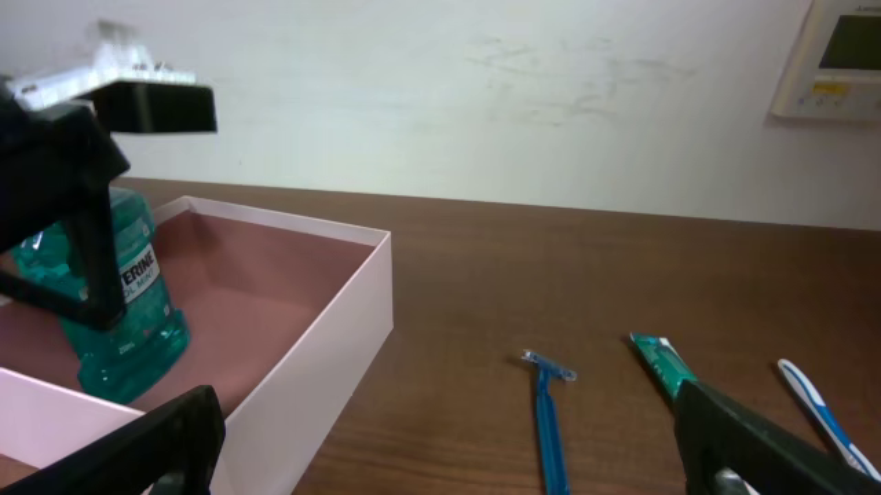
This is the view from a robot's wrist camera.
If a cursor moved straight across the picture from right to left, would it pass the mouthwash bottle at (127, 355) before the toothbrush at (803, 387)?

No.

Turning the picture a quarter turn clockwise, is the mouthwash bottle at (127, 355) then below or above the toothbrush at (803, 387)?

Above.

